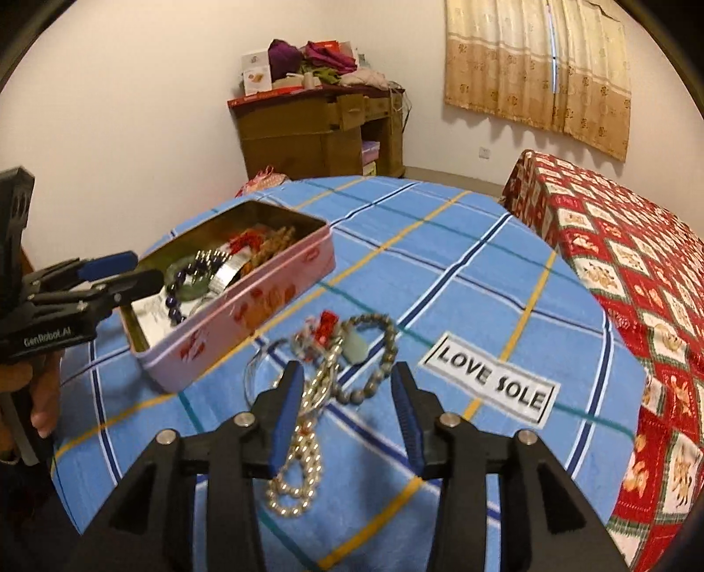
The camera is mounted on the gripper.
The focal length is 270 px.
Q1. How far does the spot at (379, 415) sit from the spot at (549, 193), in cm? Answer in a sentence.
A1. A string stretched from the spot at (549, 193) to the spot at (379, 415) would measure 65.2 centimeters.

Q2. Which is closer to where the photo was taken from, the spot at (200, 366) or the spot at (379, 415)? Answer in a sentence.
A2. Of the spot at (200, 366) and the spot at (379, 415), the camera is closer to the spot at (379, 415).

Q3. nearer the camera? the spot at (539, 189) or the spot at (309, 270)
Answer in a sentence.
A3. Weighing the spot at (539, 189) against the spot at (309, 270) for camera distance, the nearer is the spot at (309, 270).

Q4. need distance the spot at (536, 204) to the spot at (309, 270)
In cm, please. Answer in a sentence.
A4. Taking depth into account, the spot at (536, 204) and the spot at (309, 270) are 69.3 centimeters apart.

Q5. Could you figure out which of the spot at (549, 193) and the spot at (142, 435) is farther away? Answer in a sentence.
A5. Between the spot at (549, 193) and the spot at (142, 435), the one lying at greater depth is the spot at (549, 193).

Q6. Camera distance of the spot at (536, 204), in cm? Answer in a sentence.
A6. Measured from the camera, the spot at (536, 204) is 56.7 centimeters away.

